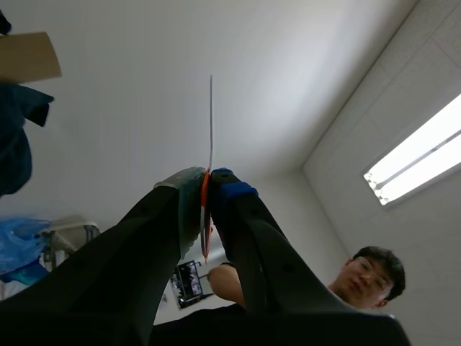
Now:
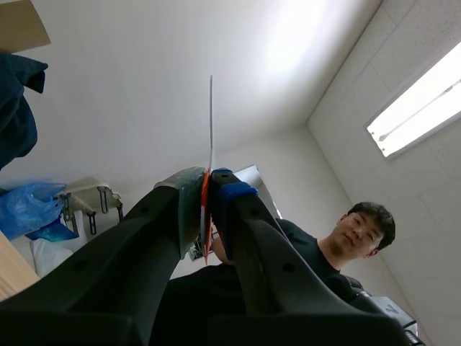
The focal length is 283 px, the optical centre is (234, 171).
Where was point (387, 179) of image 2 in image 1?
[386, 227]
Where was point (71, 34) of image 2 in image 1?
[78, 70]
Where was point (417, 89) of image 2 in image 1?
[414, 139]
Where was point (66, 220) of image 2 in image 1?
[46, 260]
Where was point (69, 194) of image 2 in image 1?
[53, 232]
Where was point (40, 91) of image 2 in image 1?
[41, 125]
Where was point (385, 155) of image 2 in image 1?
[383, 203]
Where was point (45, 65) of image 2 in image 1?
[51, 98]
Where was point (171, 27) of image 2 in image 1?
[178, 69]
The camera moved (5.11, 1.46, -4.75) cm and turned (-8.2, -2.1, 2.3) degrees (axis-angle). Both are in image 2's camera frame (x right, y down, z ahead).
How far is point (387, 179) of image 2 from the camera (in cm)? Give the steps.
Match in image 1: (386, 227)
Lens distortion: small
Corrected for the turn = (386, 227) rotated by (8.2, 2.1, -2.3) degrees = (398, 180)
Shift in x = 398 - 387 = 11 px
Pixels from centre = 398 - 234 = 164 px
Depth = (focal length * move right - pixels from centre * move ahead) / shift = (283 * 5.11 - 164 * (-4.75)) / 11 = (1446.13 - (-779)) / 11 = 2225.13 / 11 = 202.3 cm
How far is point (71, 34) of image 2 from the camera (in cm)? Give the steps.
Match in image 1: (78, 70)
Lens distortion: small
Corrected for the turn = (78, 70) rotated by (8.2, 2.1, -2.3) degrees = (77, 31)
Shift in x = 77 - 71 = 6 px, too small to triangulate
Estimated depth ≈ 100.7 cm
